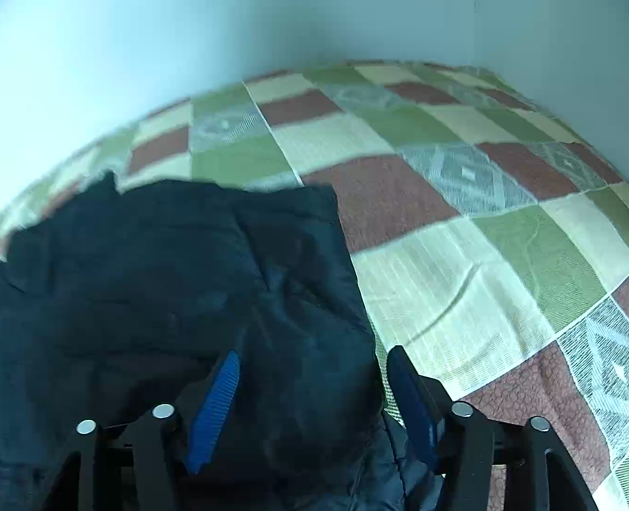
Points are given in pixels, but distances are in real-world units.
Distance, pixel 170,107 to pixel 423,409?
22.9 in
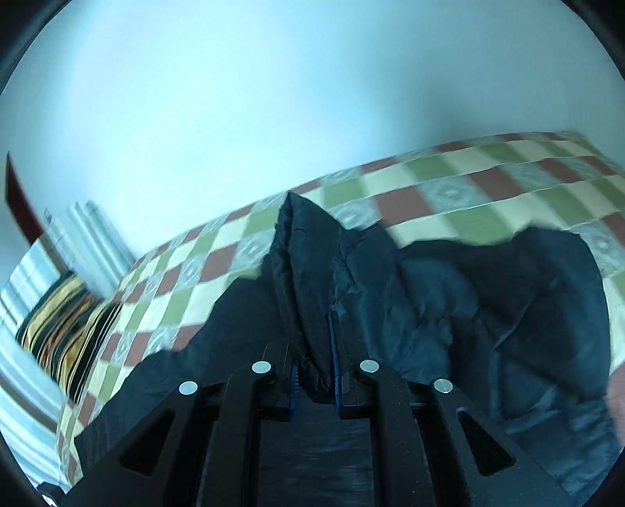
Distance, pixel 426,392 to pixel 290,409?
1.8 in
